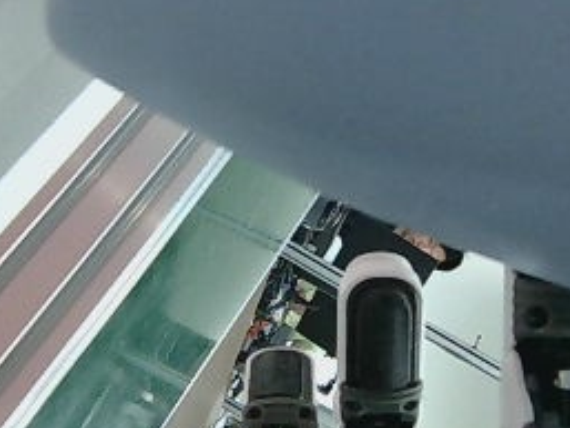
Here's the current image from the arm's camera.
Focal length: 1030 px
From where the picture was taken, point (103, 1) is about 12.7 centimetres away.
Checking point (342, 67) against point (278, 355), the one with less depth is point (342, 67).
Comparing how far point (118, 74) and point (384, 18) are from the camera, the farther is point (118, 74).
In this image, the depth of point (96, 9) is roughly 12.8 centimetres.
Point (513, 329) is at a depth of 17.7 centimetres.
The actual distance between point (384, 18) and point (103, 1) is close to 3.6 centimetres.
